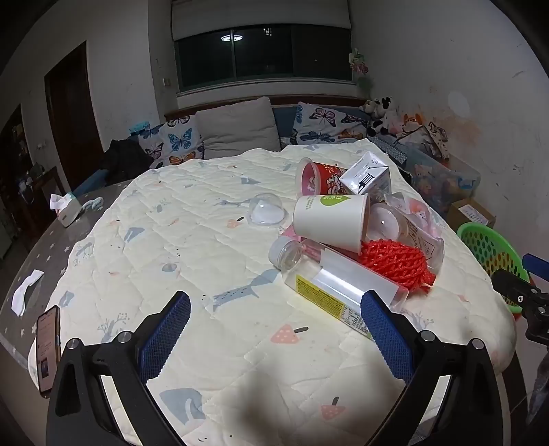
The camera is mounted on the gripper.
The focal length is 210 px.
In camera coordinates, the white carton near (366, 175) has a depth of 258mm.
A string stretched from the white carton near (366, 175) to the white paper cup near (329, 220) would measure 98mm.
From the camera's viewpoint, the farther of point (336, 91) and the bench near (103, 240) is point (336, 91).
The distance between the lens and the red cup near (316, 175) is 313mm.
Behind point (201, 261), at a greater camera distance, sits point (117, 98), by 998mm.
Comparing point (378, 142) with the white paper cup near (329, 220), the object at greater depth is point (378, 142).
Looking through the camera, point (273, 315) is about 219mm away.
